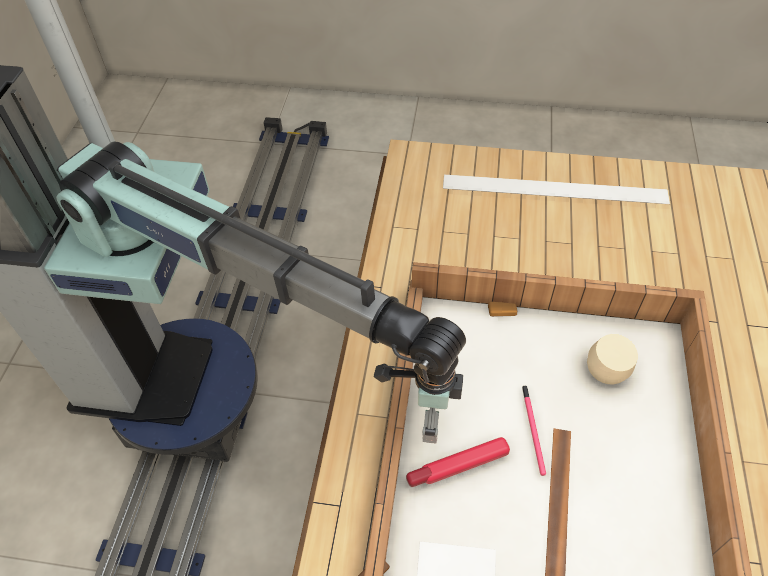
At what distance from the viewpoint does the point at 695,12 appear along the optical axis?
269.1 cm

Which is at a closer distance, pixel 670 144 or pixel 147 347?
pixel 147 347

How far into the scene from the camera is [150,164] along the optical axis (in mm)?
1423

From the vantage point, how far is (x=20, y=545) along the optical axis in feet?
6.46

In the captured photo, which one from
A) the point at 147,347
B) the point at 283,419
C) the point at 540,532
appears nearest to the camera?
the point at 540,532

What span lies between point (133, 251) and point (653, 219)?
3.891ft

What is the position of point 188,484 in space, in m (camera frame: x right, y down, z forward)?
(-0.582, 0.585, 2.071)

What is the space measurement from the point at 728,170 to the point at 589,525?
1.03m

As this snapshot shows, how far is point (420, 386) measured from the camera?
116.7 cm

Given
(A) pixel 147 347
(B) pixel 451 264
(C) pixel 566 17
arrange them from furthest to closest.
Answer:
(C) pixel 566 17 > (A) pixel 147 347 > (B) pixel 451 264

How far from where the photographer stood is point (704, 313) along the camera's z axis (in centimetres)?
136.8

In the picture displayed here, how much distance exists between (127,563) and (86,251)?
96.1 centimetres

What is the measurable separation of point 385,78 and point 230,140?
2.450 ft

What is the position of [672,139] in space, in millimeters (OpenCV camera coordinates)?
(1232, -634, 2973)

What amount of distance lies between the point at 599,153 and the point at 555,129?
0.742 feet

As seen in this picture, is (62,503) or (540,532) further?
(62,503)

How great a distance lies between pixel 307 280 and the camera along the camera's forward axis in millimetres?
1169

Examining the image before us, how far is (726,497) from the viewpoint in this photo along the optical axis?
1.14 meters

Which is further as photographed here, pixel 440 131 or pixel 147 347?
pixel 440 131

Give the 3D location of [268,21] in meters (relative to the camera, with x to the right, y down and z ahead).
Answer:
(-0.497, -1.146, 2.994)

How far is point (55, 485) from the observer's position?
2077 mm

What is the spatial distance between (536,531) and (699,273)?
28.49 inches

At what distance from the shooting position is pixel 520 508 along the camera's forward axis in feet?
4.03
